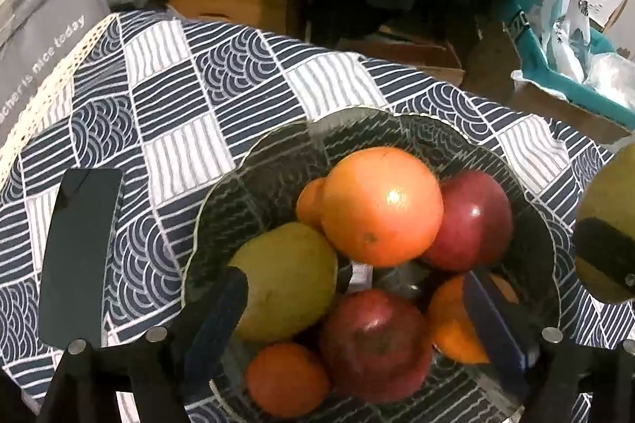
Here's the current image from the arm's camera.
the bigger orange at <382, 205> how wide
6.4 cm.
How far away from the viewer does the bigger orange at <382, 205> sit?
14.9 cm.
